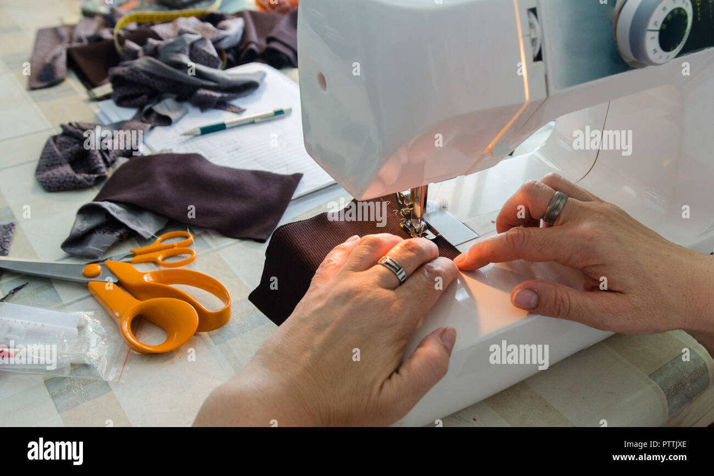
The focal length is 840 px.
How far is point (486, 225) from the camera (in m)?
0.69
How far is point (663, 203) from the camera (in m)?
0.69
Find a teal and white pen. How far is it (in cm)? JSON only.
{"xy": [238, 121], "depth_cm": 96.5}
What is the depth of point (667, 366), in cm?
64.3
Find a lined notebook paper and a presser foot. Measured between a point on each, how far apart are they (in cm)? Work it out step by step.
Lined notebook paper: at (246, 138), depth ≈ 94.7 cm
Presser foot: at (414, 212), depth ≈ 66.5 cm
Gap across the image ≈ 19.3 cm
Depth gap = 94.7 - 66.5 = 28.2 cm
Distance = sqrt(gap across the image^2 + depth gap^2) = sqrt(19.3^2 + 28.2^2) = 34.2 cm
